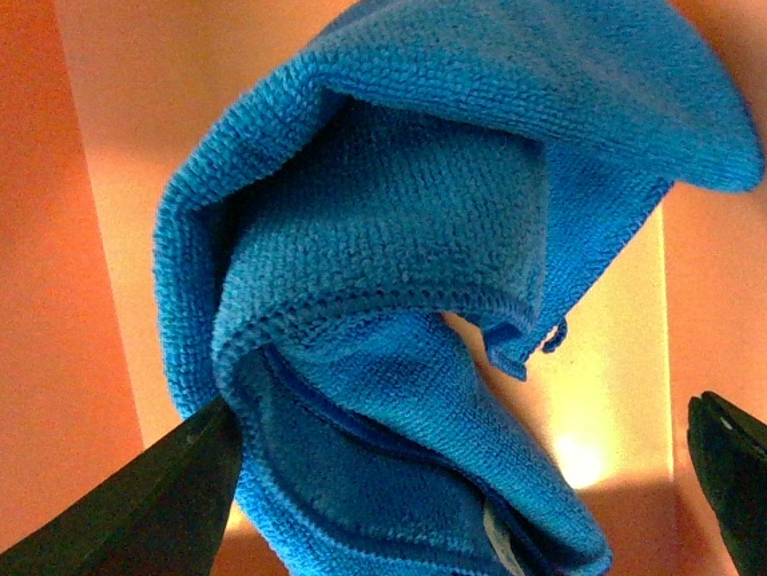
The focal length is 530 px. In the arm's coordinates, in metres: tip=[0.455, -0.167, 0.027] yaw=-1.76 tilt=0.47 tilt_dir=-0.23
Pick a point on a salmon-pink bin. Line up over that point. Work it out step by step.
Salmon-pink bin: pixel (94, 226)
Where the gripper would land: (434, 349)
Offset right in the image: about -0.134 m
Offset up in the image: about 0.039 m
Image right, in the arm's axes = (cos(yaw), sin(yaw)) = (cos(-1.76), sin(-1.76)) = (-0.188, -0.982)
Image up, in the arm's axes = (-sin(yaw), cos(yaw)) = (0.982, -0.188)
Move = offset right * image right + offset up * image up = -0.134 * (-0.188, -0.982) + 0.039 * (0.982, -0.188) = (0.063, 0.124) m
New position = tip + move = (0.455, -0.167) + (0.063, 0.124) = (0.518, -0.043) m
Length of the move = sqrt(0.063^2 + 0.124^2) = 0.139 m
Lined up already (within 0.02 m)? 0.139 >= 0.02, so no
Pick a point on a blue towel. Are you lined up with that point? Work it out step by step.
Blue towel: pixel (428, 267)
Where the gripper would land: (434, 349)
Offset right in the image: about -0.006 m
Offset up in the image: about 0.026 m
Image right, in the arm's axes = (cos(yaw), sin(yaw)) = (cos(-1.76), sin(-1.76)) = (-0.188, -0.982)
Image up, in the arm's axes = (-sin(yaw), cos(yaw)) = (0.982, -0.188)
Move = offset right * image right + offset up * image up = -0.006 * (-0.188, -0.982) + 0.026 * (0.982, -0.188) = (0.027, 0.001) m
New position = tip + move = (0.455, -0.167) + (0.027, 0.001) = (0.482, -0.166) m
Length of the move = sqrt(0.027^2 + 0.001^2) = 0.027 m
Lined up (within 0.02 m)? 0.027 >= 0.02, so no
